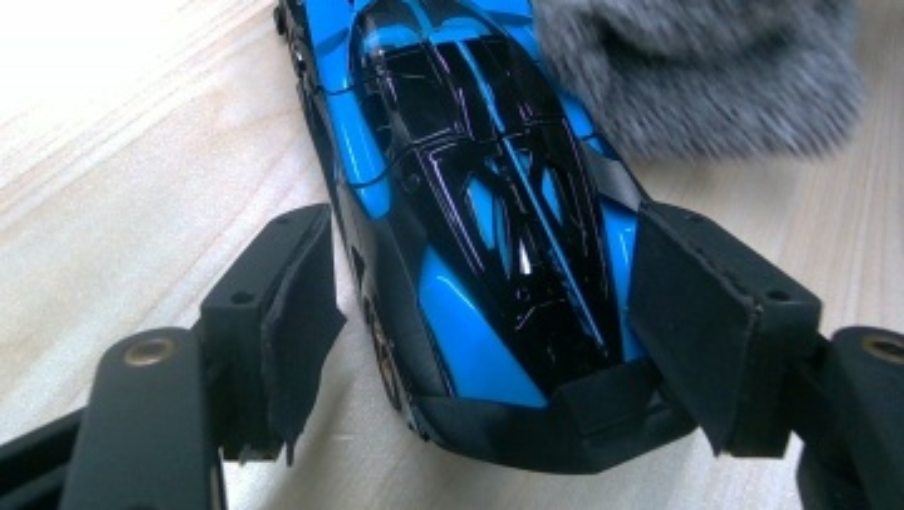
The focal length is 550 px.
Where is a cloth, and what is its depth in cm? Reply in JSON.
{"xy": [704, 31], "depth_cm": 12.4}
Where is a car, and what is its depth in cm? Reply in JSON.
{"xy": [465, 159], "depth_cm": 11.6}
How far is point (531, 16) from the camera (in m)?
0.145
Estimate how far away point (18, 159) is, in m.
0.133
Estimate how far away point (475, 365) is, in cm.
10.0
